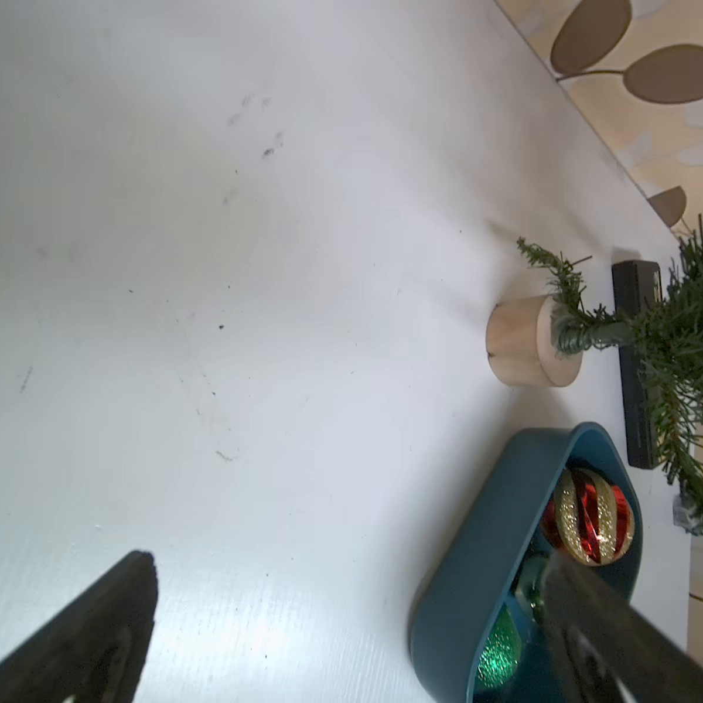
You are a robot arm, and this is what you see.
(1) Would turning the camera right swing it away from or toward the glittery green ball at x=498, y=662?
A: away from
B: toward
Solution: B
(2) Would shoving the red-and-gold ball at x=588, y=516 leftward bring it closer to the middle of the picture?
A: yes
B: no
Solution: A
